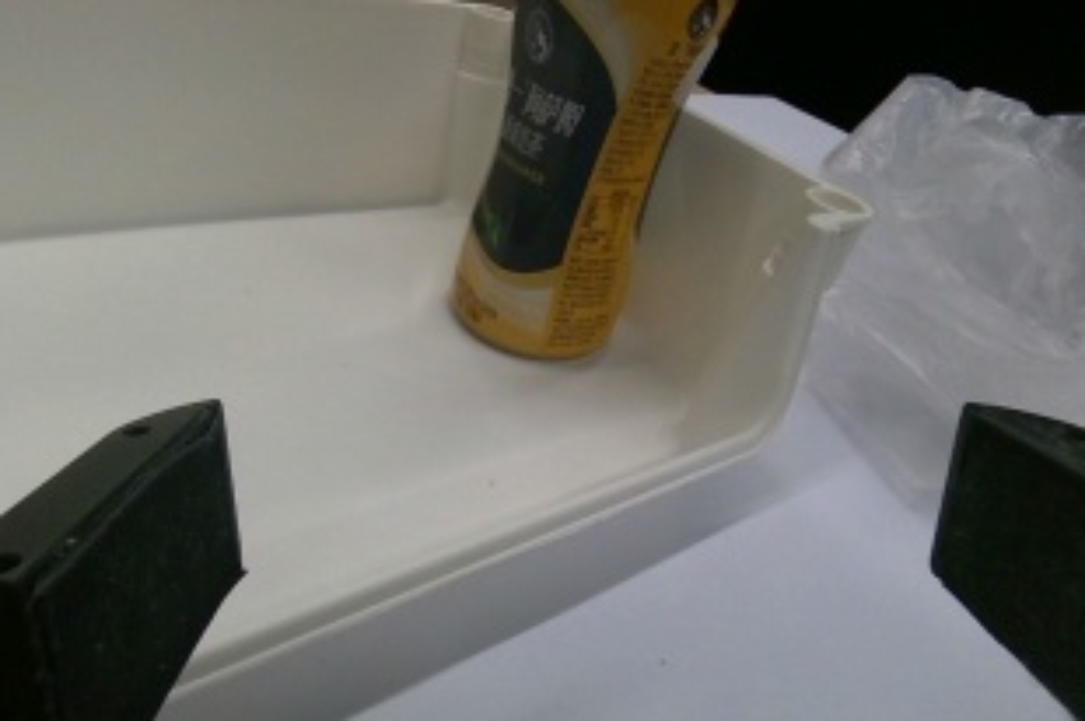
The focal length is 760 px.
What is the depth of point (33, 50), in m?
0.229
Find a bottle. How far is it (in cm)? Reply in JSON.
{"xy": [607, 54], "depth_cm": 20.7}
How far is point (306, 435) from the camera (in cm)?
21.3
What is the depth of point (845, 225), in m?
0.204
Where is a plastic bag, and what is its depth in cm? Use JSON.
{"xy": [1041, 295], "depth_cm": 25.1}
